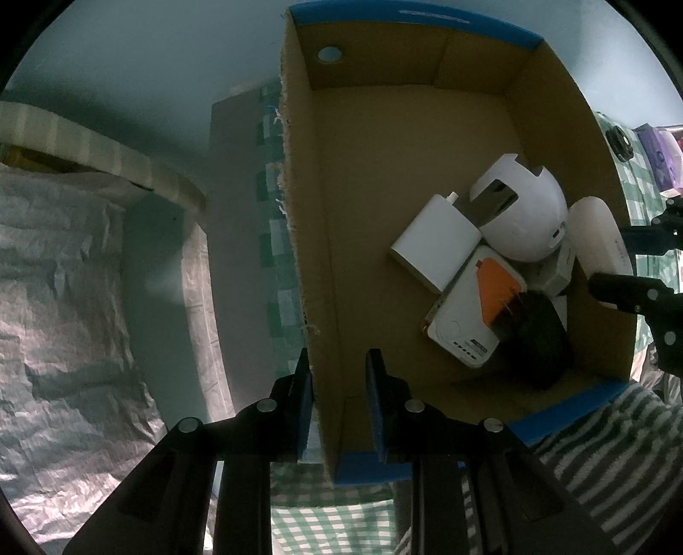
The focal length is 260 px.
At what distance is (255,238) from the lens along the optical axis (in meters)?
0.217

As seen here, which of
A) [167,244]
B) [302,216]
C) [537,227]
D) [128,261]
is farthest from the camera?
[167,244]

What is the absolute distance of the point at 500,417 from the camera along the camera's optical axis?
0.432 ft

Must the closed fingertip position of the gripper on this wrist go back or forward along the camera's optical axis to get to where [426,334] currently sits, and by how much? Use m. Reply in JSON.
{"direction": "forward", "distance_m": 0.057}

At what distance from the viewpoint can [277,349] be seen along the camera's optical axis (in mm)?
216

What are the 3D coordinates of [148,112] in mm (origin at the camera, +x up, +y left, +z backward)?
(215, 236, -199)

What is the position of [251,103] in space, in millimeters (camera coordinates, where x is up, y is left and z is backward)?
(198, 95, -216)

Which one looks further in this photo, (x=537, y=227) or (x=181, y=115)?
(x=181, y=115)

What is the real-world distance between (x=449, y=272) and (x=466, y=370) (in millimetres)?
93

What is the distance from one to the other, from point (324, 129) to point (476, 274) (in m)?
0.182

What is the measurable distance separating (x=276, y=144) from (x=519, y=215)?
21.4cm

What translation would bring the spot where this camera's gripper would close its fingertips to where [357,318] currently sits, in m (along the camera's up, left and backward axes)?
(0.010, -0.014, -0.079)

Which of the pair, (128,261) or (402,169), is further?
(128,261)

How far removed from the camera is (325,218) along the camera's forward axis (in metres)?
0.207

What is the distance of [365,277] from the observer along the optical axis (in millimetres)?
209

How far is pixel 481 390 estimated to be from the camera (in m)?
0.178

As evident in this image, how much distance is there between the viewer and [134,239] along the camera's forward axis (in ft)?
1.062

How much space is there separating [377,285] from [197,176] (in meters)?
0.387

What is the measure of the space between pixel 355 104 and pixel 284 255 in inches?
6.40

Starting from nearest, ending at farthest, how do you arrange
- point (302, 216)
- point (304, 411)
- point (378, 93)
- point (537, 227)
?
1. point (304, 411)
2. point (302, 216)
3. point (537, 227)
4. point (378, 93)

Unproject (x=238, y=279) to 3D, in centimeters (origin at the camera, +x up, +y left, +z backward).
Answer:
(0.7, 9.0, -21.8)

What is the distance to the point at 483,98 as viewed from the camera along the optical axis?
0.200 meters

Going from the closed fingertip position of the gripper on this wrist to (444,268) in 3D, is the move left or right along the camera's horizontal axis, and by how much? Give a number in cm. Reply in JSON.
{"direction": "right", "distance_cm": 7.6}

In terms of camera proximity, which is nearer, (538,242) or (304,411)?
(304,411)

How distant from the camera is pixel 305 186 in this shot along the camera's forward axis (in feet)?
0.415

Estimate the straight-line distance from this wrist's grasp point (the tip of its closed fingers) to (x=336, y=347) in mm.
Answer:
61

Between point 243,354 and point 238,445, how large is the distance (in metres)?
0.168
